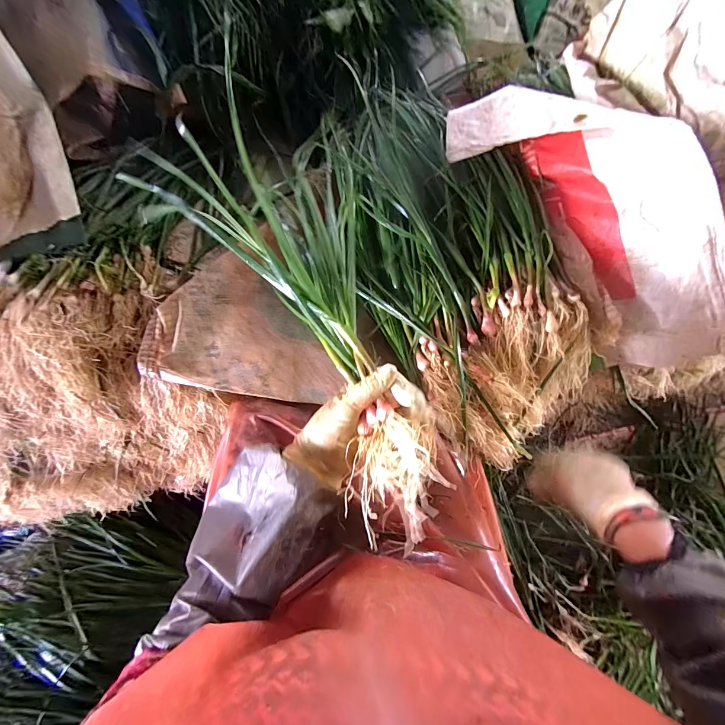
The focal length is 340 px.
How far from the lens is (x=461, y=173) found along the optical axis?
51.9 cm

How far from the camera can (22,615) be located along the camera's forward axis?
0.60 metres

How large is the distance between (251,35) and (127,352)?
2.094 ft

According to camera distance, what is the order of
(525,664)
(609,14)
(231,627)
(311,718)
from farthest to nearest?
(609,14), (231,627), (525,664), (311,718)

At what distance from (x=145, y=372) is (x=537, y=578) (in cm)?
80.3

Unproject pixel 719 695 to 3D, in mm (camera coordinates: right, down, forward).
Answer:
(266, 248, 251)

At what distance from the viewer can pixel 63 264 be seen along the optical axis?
464 millimetres

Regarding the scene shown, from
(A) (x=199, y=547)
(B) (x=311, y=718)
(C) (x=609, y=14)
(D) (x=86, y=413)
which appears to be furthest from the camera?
(C) (x=609, y=14)

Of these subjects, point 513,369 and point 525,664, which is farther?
point 513,369

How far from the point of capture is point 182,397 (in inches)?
18.54

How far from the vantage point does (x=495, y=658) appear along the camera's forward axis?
22.3 cm

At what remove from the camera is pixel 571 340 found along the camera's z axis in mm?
485

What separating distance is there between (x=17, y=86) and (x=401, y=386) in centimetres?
81.4

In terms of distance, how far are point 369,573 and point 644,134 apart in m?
0.58

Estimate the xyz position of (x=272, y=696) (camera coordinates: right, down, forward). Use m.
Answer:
(-0.052, 0.191, 0.193)

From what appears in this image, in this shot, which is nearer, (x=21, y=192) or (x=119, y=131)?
(x=21, y=192)

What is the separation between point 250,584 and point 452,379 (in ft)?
1.10

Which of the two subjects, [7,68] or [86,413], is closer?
[86,413]

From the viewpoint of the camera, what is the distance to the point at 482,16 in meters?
0.71

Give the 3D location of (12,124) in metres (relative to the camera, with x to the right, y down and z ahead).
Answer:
(-0.573, -0.389, 0.552)

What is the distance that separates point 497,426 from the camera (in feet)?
1.62

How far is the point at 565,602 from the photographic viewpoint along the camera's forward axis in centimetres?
66.6

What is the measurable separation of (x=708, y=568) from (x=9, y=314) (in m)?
0.80
